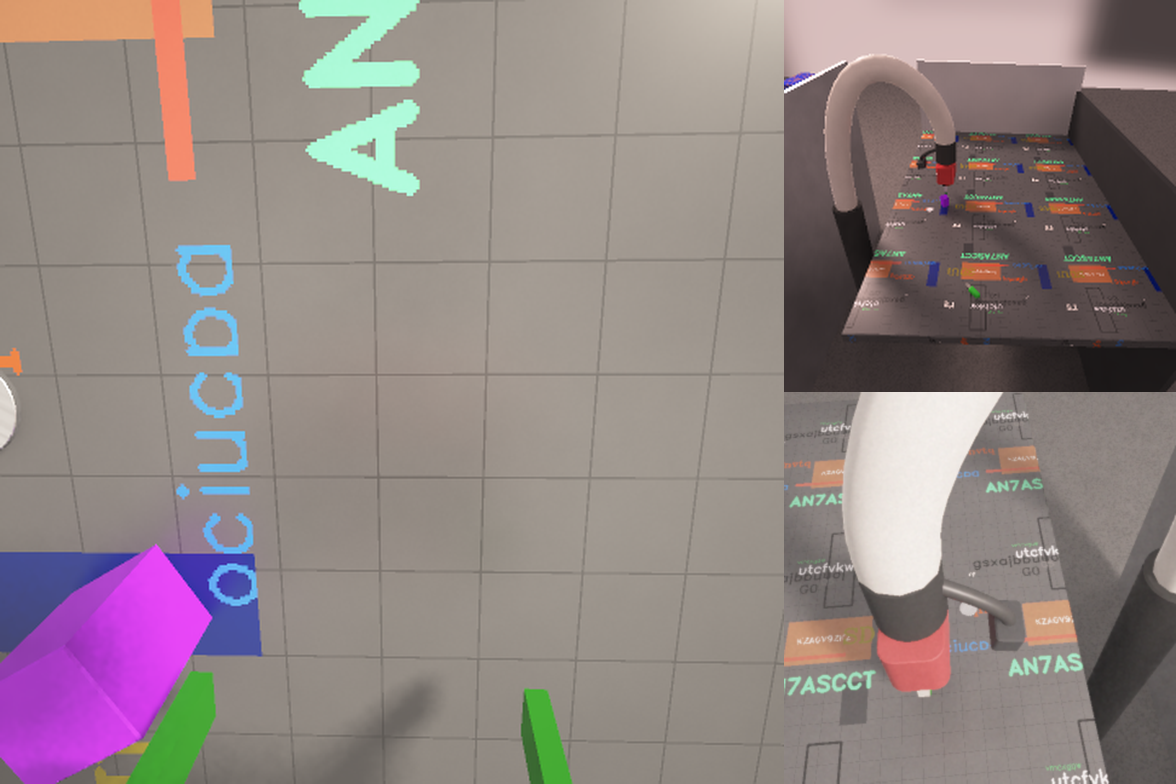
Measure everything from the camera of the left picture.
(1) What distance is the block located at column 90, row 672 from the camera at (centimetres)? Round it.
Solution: 9 cm
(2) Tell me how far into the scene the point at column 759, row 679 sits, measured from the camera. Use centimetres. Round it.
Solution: 13 cm
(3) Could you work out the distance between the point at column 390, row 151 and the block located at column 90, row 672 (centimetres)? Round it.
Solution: 10 cm
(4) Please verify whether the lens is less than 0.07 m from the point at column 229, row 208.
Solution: No
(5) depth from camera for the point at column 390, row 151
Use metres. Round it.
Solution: 0.10 m
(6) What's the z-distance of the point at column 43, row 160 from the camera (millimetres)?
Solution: 106 mm
